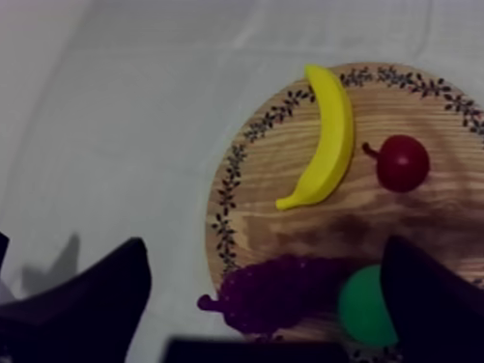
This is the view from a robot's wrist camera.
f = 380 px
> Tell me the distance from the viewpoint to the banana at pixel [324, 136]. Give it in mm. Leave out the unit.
337
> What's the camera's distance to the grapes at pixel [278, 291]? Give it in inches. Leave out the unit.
12.4
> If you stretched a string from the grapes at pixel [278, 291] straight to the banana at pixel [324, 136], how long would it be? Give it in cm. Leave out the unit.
14.3
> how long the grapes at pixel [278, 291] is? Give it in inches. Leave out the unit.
4.8
